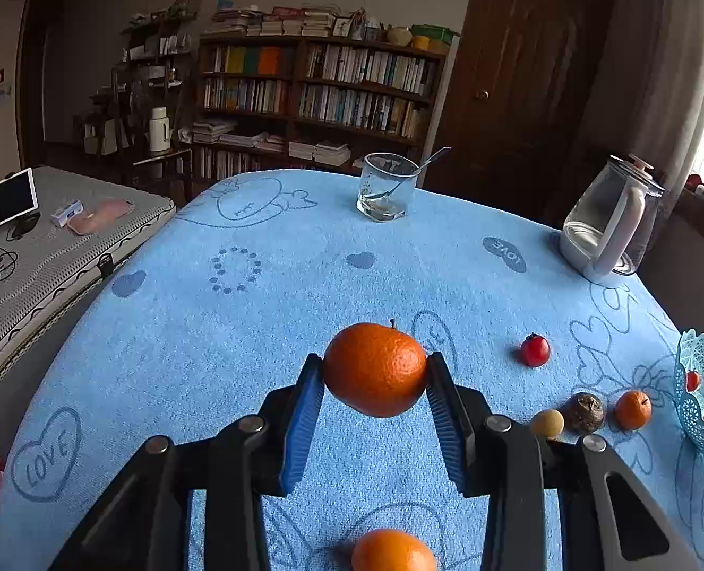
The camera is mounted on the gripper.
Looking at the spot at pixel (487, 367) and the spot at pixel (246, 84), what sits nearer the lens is the spot at pixel (487, 367).
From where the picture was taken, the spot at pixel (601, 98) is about 42 inches away.
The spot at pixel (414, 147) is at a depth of 68 inches.
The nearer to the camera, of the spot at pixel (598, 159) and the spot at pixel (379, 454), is the spot at pixel (379, 454).
